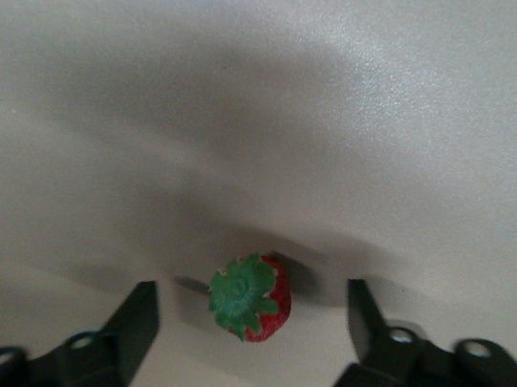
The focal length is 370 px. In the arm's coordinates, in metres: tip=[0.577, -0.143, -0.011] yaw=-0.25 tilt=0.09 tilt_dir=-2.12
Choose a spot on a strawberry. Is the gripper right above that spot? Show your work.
Strawberry: pixel (252, 298)
Going straight down, the gripper lands at: (253, 293)
Offset right in the image ≈ 0.002 m
Offset up in the image ≈ 0.015 m
Image right, in the arm's axes = (cos(yaw), sin(yaw)) = (cos(-0.25), sin(-0.25)) = (0.969, -0.247)
Image up, in the arm's axes = (-sin(yaw), cos(yaw)) = (0.247, 0.969)
Move = offset right × image right + offset up × image up = 0.002 × (0.969, -0.247) + 0.015 × (0.247, 0.969) = (0.006, 0.014) m
Goal = tip + move = (0.577, -0.143) + (0.006, 0.014) = (0.583, -0.129) m
Length of the move = √(0.006² + 0.014²) = 0.015 m
Lined up (within 0.02 m)? 0.015 < 0.02, so yes
